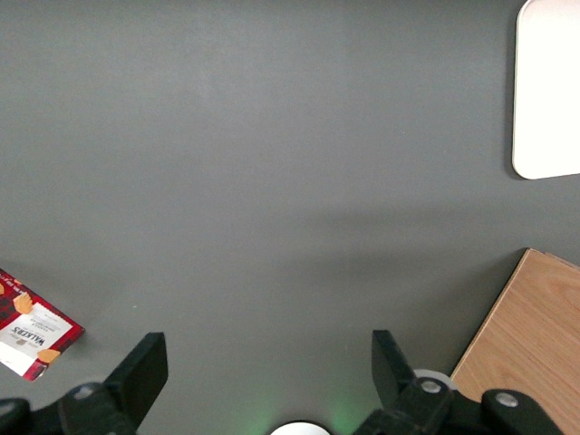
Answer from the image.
range the spot at (x=352, y=321) to the red cookie box at (x=30, y=332) = 54.1 centimeters.
camera range to the spot at (x=322, y=326) = 63.8 centimeters.
the red cookie box at (x=30, y=332) observed depth = 57.2 centimeters.
the spot at (x=352, y=321) camera range = 63.4 centimeters.
the spot at (x=143, y=324) ↔ the spot at (x=322, y=326) distance = 32.6 centimeters.
the spot at (x=342, y=323) z distance from camera = 63.6 centimeters.
